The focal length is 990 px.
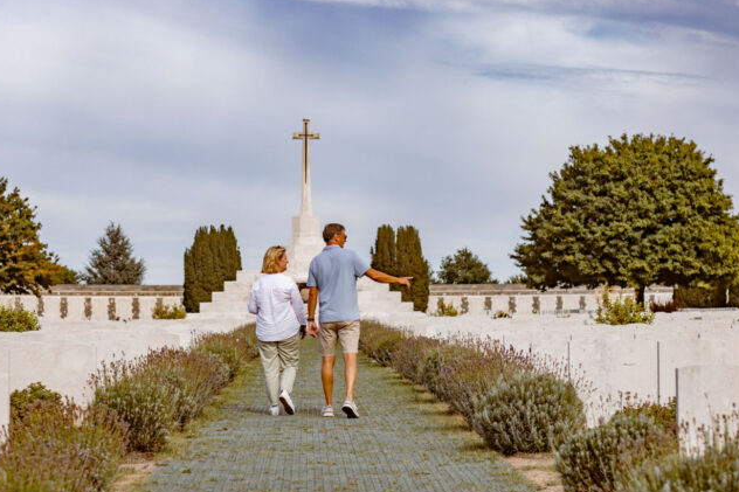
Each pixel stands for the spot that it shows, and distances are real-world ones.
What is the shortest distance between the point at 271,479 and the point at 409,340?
10.9 meters

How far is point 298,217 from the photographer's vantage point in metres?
46.7

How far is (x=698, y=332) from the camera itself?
16.4m

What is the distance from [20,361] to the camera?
38.1ft

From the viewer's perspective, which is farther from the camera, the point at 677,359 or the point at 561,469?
the point at 677,359

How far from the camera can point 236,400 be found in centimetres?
1498

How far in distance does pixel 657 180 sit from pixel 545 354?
1270 inches

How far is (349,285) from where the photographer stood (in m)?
12.0

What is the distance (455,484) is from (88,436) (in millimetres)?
3002

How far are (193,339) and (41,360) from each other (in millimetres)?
8405

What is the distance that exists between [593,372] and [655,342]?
0.78 meters

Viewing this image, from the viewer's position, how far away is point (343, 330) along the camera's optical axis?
11939mm

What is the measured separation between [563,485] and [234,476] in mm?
2789

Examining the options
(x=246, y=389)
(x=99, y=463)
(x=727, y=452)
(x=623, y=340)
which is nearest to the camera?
(x=727, y=452)

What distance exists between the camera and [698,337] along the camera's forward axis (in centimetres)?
1431

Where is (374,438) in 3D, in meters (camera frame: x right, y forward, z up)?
(0.06, 10.69, -2.08)

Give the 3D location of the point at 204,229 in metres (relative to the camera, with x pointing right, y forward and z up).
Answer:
(-9.45, 56.41, 0.93)

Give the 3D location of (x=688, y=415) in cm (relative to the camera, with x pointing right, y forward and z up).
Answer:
(225, 705, -120)

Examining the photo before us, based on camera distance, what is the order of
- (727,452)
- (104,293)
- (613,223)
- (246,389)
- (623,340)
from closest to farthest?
(727,452), (623,340), (246,389), (613,223), (104,293)

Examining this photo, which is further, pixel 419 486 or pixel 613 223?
pixel 613 223

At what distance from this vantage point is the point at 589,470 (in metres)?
7.22

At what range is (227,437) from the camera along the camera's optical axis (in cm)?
1079

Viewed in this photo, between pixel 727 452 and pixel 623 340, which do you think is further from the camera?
pixel 623 340
